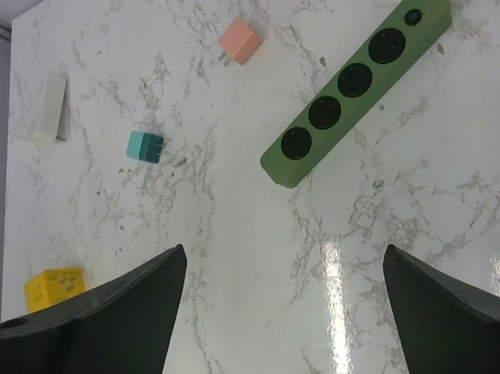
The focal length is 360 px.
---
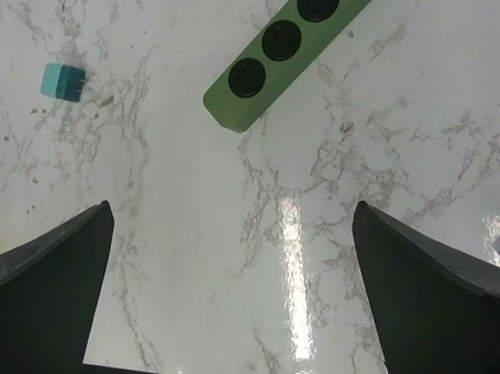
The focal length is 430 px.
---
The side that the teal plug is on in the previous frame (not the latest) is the left.
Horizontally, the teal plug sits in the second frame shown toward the left.
